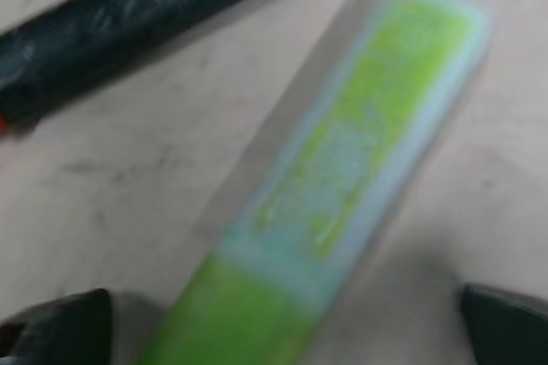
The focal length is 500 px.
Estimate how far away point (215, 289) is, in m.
0.091
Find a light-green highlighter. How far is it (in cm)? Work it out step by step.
Pixel: (312, 207)
Endpoints: (262, 189), (360, 253)
Size in pixels = sqrt((360 - 262)**2 + (253 - 189)**2) = 117 px
Actual size ~ 2.3 cm
Depth = focal length * actual size / size in pixels = 500 * 2.3 / 117 = 9.8 cm
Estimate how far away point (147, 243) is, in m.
0.108
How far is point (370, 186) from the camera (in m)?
0.097
